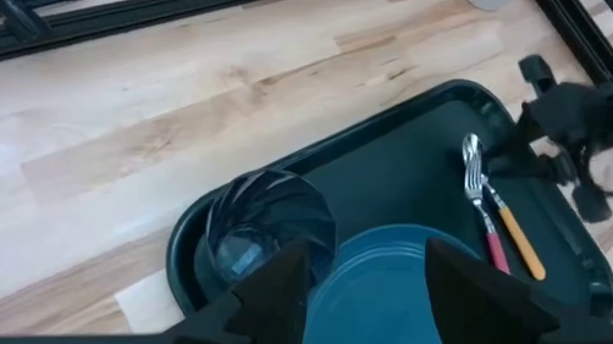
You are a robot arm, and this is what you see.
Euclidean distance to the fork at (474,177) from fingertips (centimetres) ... 41
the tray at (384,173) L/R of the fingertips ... right
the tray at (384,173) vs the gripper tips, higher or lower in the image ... higher
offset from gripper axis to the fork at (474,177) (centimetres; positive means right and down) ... 16, 10
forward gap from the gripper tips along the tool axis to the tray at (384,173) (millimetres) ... 329
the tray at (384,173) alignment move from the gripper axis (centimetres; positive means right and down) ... 5, 8
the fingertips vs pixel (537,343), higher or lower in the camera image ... higher
